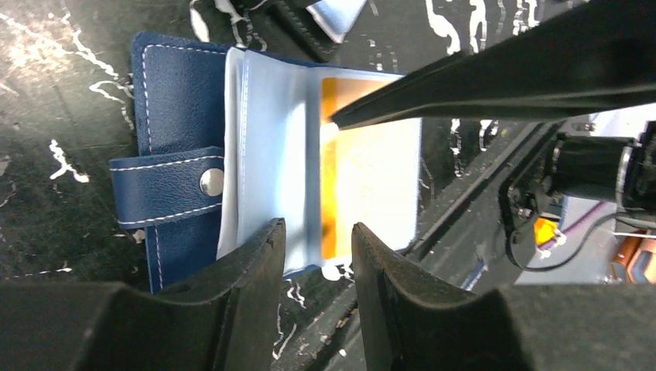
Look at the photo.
Prompt: Which way should I jog the tool to line it up with the yellow-orange card, left or right?
(A) right
(B) left
Response: (A) right

Prompt: Is the yellow-orange card still farther away than 2 centimetres along the line the tool tip is pointing?
(A) Yes
(B) No
Response: (A) Yes

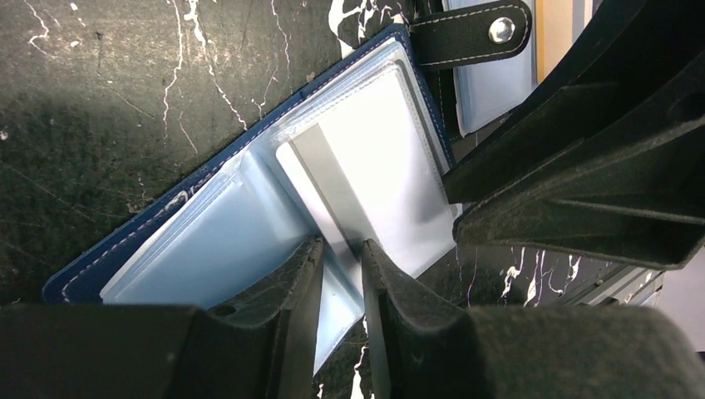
Prompt: Which way should I jog the tool to line it up with the blue cover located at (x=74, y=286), left or right?
(A) left
(B) right
Response: (A) left

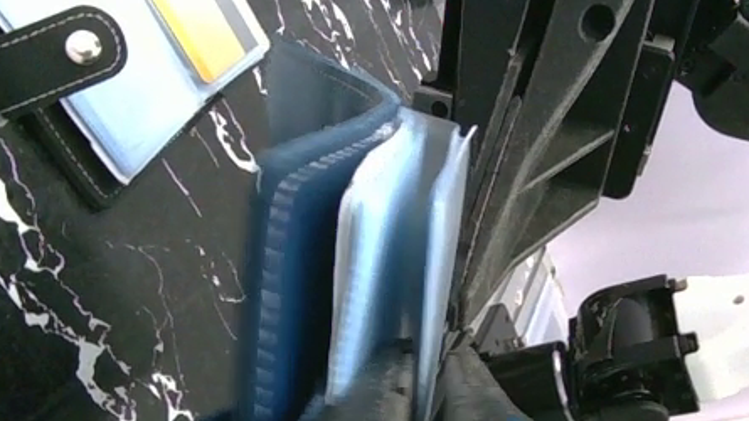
Prompt: Which way should I jog the tool to line it up with the card holder located at (x=29, y=64), left or right?
(A) right
(B) left
Response: (B) left

